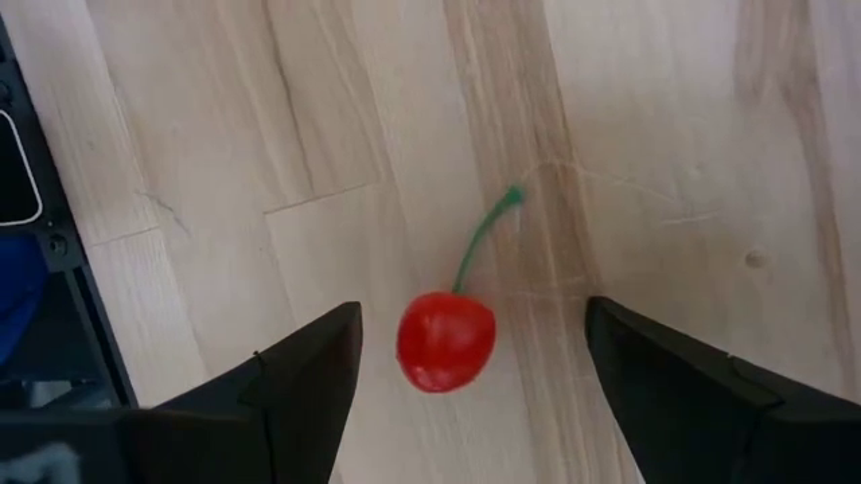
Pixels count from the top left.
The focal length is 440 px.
Q: in the end effector's frame, how should the end effector translate to align with the green stem? Right by 0.3 in, up by 1.2 in.
distance camera the red cherry at column 447, row 334 3.9 in.
how far left or right do the fingers have to go to be in line with the red cherry at column 447, row 334 Left by 0.3 in.
